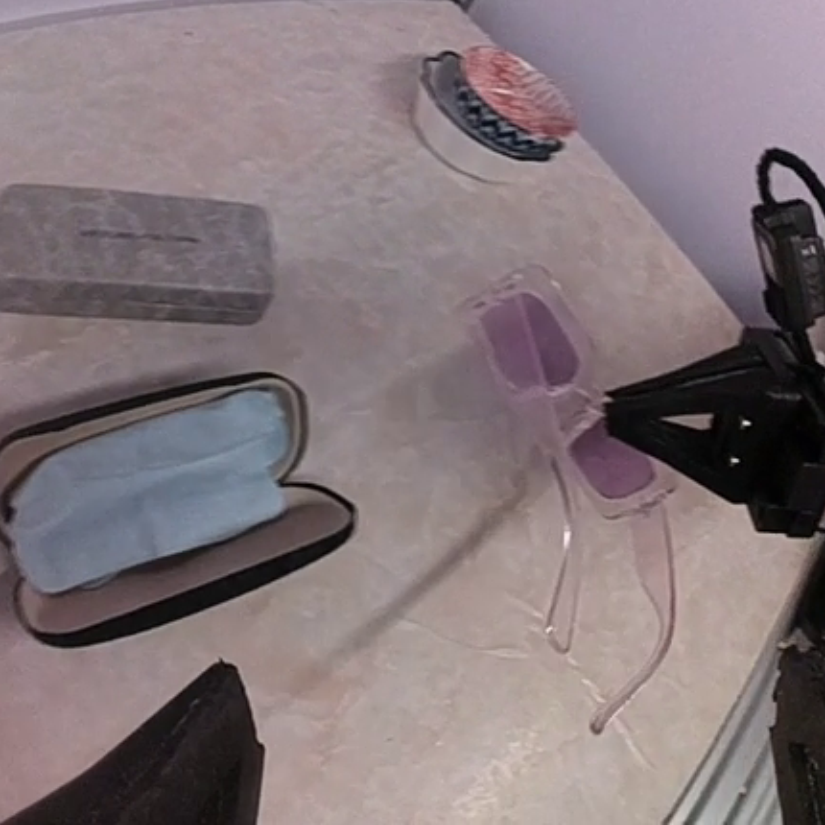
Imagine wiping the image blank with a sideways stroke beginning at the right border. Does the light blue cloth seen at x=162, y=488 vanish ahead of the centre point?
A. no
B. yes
A
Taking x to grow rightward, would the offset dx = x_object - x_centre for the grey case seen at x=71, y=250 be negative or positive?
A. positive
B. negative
B
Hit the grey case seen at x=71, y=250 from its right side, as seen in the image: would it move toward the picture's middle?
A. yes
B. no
B
